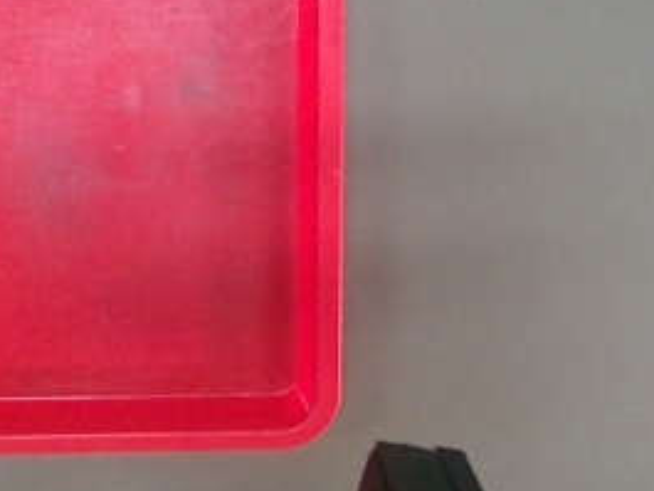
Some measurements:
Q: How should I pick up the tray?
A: Grip it by the raised rim.
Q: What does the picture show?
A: It shows the corner of an empty red tray on a grey surface, with a dark gripper tip at the bottom edge.
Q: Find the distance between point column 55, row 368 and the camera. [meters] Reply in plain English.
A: About 0.606 meters from the camera.
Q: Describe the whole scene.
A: A red tray with a rounded corner and a raised rim fills much of the left side, and the part in view is empty. It rests on a plain grey surface. A dark object, likely part of the gripper, pokes in at the bottom edge.
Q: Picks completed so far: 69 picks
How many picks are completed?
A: 69 picks have been completed so far.
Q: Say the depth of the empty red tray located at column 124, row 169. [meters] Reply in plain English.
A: The empty red tray located at column 124, row 169 sits about 0.575 meters away.
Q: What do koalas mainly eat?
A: Koalas mainly eat eucalyptus leaves.
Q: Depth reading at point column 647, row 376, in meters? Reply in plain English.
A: Roughly 0.654 meters from the viewpoint.
